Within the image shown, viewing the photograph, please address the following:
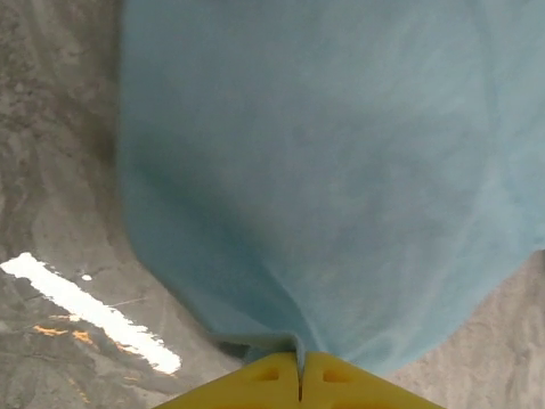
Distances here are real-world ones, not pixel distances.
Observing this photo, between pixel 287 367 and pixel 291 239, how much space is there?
7.1 centimetres

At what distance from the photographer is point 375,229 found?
0.162 m

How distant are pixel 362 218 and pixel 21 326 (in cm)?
10.8

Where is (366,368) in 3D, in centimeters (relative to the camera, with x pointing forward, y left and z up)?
(18.8, -4.0, -7.0)

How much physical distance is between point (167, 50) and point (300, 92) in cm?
3.9

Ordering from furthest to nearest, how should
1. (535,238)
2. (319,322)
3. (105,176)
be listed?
(535,238) → (319,322) → (105,176)

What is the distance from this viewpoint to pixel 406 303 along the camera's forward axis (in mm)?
183

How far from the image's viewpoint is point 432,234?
6.88 inches

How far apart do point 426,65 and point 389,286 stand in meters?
0.084

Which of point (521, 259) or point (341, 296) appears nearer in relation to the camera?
point (341, 296)

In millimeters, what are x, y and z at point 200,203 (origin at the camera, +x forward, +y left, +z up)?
(128, 20, 0)

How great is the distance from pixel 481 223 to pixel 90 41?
160mm

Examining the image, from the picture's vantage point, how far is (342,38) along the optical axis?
127 mm

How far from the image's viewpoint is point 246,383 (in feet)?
0.245

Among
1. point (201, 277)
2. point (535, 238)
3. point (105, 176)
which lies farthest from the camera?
point (535, 238)

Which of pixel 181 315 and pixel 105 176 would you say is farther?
pixel 181 315

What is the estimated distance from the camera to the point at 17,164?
0.103 meters

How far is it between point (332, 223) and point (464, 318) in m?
0.099

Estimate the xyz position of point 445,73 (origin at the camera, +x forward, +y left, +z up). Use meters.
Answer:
(0.148, -0.058, 0.044)

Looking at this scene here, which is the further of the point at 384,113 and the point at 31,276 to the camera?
the point at 384,113

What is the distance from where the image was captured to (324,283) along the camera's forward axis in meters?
0.162

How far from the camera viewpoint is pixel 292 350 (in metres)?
0.089

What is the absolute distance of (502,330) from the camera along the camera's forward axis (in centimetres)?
22.6
